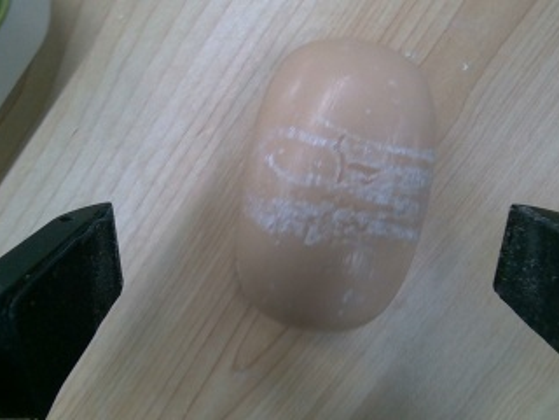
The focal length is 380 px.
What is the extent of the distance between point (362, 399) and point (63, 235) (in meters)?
0.123

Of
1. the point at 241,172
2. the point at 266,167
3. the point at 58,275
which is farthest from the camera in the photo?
the point at 241,172

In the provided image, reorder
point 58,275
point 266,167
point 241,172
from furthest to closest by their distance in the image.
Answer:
point 241,172
point 266,167
point 58,275

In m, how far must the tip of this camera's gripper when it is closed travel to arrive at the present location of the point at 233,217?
0.031

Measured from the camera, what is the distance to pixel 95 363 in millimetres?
138

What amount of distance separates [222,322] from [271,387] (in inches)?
1.23

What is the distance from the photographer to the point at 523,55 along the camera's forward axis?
5.20 inches

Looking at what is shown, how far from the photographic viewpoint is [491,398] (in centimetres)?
14.6

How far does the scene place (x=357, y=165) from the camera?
0.106 m

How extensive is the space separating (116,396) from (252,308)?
6.2 cm

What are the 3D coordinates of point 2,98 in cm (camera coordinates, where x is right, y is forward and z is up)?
(-8.5, 11.3, 3.4)

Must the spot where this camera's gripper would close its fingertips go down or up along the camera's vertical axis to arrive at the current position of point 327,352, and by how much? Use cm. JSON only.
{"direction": "down", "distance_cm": 5.1}

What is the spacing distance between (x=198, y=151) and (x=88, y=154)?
0.125 ft

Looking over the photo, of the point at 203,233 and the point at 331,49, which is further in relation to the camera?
the point at 203,233

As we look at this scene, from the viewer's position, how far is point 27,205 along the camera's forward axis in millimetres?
129

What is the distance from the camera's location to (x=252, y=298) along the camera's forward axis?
0.400ft

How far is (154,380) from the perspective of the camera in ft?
0.459

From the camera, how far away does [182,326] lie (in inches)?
5.42

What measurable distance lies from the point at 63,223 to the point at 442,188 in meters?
0.119

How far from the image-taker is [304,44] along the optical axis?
11.9cm

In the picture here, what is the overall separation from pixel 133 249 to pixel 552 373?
16.3 cm

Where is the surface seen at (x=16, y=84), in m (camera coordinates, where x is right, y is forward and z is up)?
(-0.089, 0.124, 0.042)

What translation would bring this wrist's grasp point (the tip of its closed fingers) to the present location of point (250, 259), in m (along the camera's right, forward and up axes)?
(-0.015, 0.004, -0.013)

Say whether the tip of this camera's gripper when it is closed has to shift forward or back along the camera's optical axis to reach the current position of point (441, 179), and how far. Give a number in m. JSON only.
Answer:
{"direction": "forward", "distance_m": 0.024}

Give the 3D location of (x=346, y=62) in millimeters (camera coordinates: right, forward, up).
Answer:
(19, 109, 42)

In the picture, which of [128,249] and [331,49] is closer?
[331,49]
